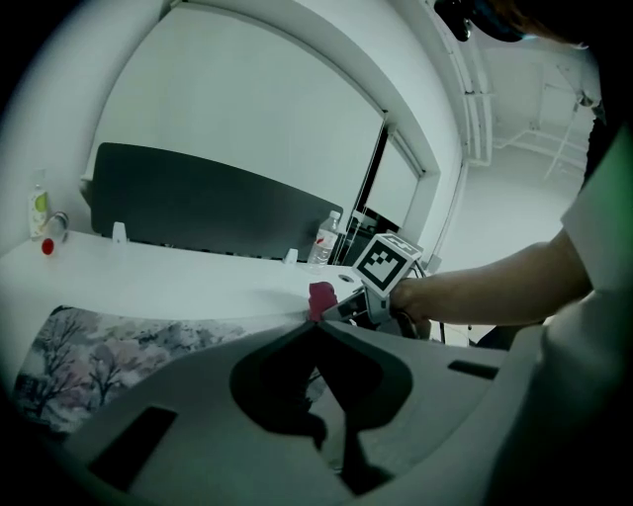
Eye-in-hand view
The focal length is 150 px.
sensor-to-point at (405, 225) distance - 141 centimetres.
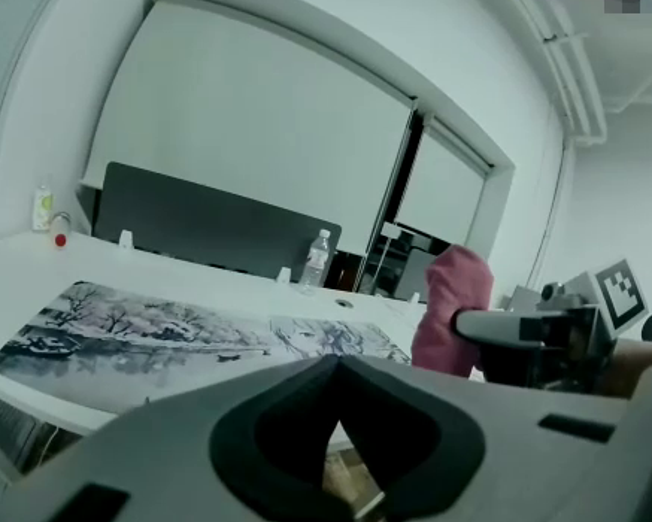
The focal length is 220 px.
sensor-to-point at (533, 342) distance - 14 centimetres.
